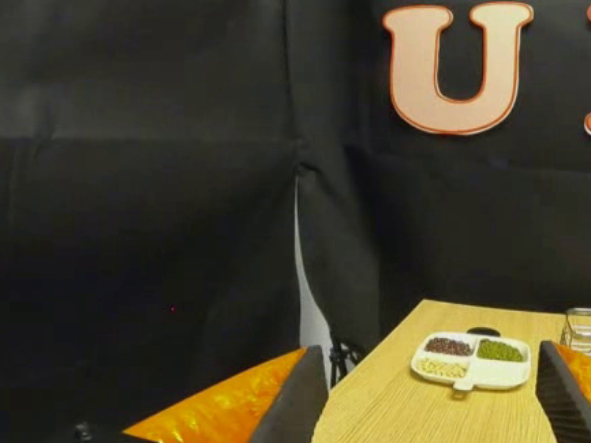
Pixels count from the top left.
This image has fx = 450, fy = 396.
Operator: What's farther from the viewpoint: point (197, 131) or point (279, 231)?
Robot: point (279, 231)
Operator: So how far away from us is point (363, 136) in this picture (cm)? No need to be exact. Leave out the unit.
Robot: 94
Operator: how far away is point (232, 151) from the camera in this shot
(Unit: cm) No need to be exact. Leave out the unit.
Robot: 82
Operator: Farther one, point (498, 299) or point (335, 327)?
Robot: point (335, 327)
